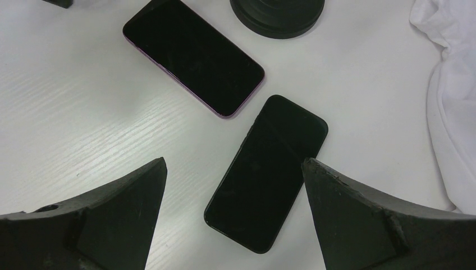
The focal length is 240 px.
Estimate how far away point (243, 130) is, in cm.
24.8
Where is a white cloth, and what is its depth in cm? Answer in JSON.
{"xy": [443, 18], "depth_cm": 28.2}
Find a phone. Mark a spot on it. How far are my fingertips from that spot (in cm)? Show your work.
Where the fingertips would meet: at (234, 163), depth ≈ 15.0 cm
Phone: at (255, 195), depth ≈ 23.0 cm
Ahead = object depth - fingertip depth = 23.0 - 15.0 = 8.0 cm
Right of the fingertips ≈ 1.9 cm
Down from the fingertips ≈ 4.0 cm
Distance = √(ahead² + right² + down²) = √(8.0² + 1.9² + 4.0²) = 9.1 cm
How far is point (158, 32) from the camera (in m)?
0.25
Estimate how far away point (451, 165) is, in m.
0.25
